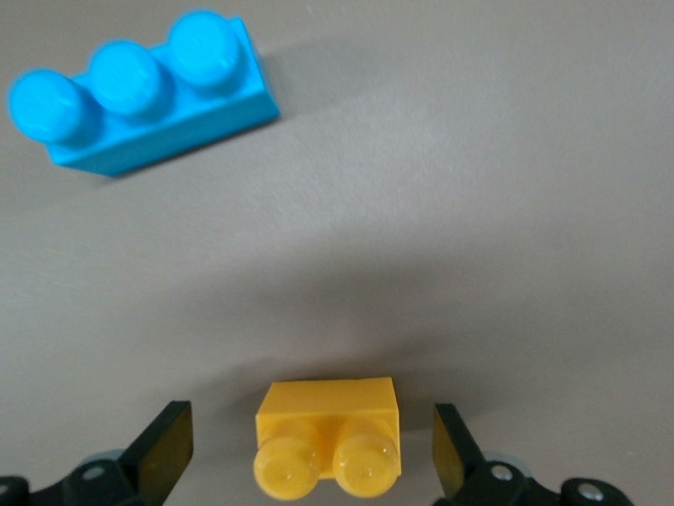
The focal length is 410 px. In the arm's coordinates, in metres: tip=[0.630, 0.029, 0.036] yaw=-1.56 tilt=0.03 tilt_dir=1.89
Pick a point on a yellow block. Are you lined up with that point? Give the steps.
Yellow block: pixel (328, 443)
Where the gripper would land: (323, 369)
Gap right in the picture ≈ 0.004 m
Gap up in the picture ≈ -0.020 m
Picture right, in the arm's axes = (cos(yaw), sin(yaw)) = (cos(-1.56), sin(-1.56)) = (0.011, -1.000)
Picture up, in the arm's axes = (-sin(yaw), cos(yaw)) = (1.000, 0.011)
Move = gap right × picture right + gap up × picture up = 0.004 × (0.011, -1.000) + (-0.020) × (1.000, 0.011) = (-0.020, -0.004) m
New position = tip + move = (0.630, 0.029) + (-0.020, -0.004) = (0.610, 0.025) m
Distance to move = √((-0.020)² + (-0.004)²) = 0.02040 m
Lined up (within 0.02 m)? 0.02040 ≥ 0.02, so no
